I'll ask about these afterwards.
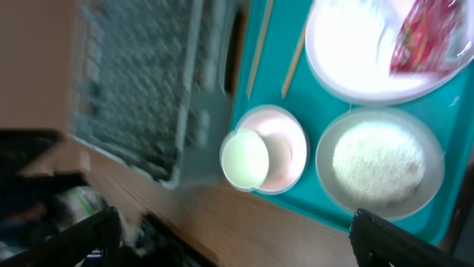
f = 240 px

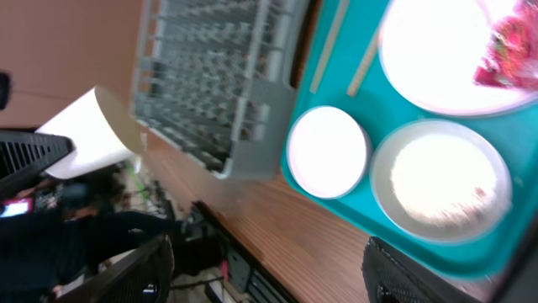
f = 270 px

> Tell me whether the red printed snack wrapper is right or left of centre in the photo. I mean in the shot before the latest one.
right
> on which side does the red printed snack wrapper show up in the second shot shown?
right
